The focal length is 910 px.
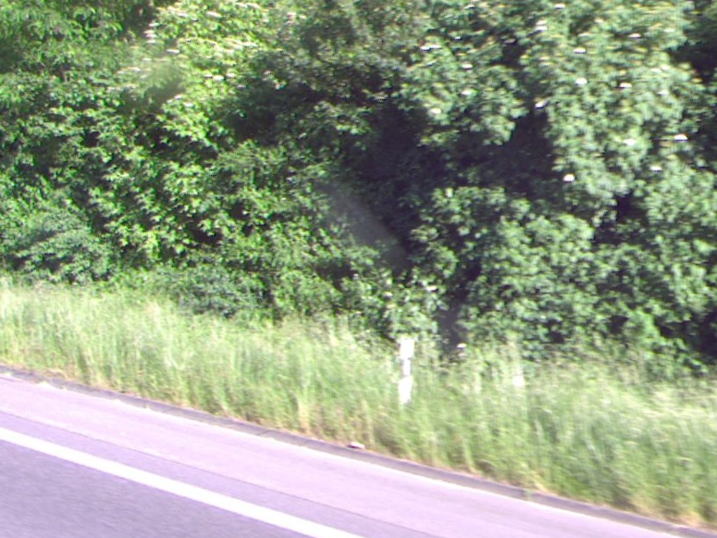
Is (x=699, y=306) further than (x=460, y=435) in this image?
Yes

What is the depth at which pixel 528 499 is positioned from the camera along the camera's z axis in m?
8.77

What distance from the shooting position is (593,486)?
848 centimetres

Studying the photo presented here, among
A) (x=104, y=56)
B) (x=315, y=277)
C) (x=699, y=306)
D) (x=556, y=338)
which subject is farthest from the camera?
(x=104, y=56)

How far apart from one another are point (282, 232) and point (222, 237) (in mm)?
2255

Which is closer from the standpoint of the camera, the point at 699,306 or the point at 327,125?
the point at 699,306

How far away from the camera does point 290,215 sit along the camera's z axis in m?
16.8

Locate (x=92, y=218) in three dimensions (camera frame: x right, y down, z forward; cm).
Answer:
(-539, -95, 2087)

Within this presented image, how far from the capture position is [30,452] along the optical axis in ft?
28.8

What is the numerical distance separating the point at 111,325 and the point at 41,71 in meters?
8.83

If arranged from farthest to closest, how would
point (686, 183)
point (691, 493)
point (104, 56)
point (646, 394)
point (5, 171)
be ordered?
point (5, 171)
point (104, 56)
point (686, 183)
point (646, 394)
point (691, 493)

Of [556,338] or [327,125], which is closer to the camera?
[556,338]

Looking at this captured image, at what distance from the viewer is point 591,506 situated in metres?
8.32

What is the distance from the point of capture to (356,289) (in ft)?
49.8

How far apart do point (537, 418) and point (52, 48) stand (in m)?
15.0

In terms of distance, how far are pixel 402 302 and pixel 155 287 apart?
5.51 metres

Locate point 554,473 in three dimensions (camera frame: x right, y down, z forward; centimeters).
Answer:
(194, 195, 884)

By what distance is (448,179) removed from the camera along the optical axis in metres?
14.1

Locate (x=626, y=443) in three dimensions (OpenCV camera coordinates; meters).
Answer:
(2.61, 1.63, 8.57)

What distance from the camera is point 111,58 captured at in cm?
2112

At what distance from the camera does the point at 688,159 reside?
1198 centimetres

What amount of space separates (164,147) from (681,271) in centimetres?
1220

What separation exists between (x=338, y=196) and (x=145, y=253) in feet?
16.2
